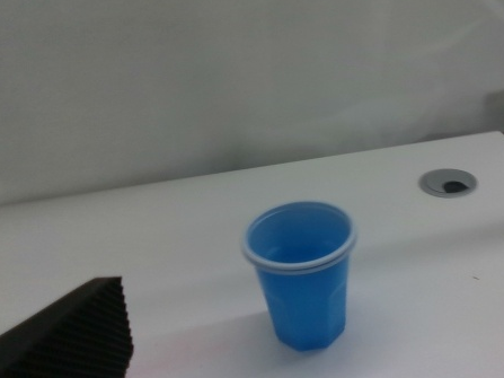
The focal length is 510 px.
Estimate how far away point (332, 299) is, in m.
0.323
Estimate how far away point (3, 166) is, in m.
0.531
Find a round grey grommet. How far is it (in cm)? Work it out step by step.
Pixel: (444, 182)
Edges: (420, 183), (476, 183)
Span in the image = 476 - 420 = 56 px
Physical span ≈ 5.5 cm
Depth = focal length * physical span / span in the image = 510 * 5.5 / 56 = 50.1 cm
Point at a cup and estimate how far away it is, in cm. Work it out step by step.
Pixel: (299, 243)
Edges: (284, 205), (337, 337)
Span in the image = sqrt((337 - 284)^2 + (337 - 205)^2) = 142 px
Physical span ≈ 9.6 cm
Depth = focal length * physical span / span in the image = 510 * 9.6 / 142 = 34.5 cm
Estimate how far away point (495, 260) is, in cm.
40.4
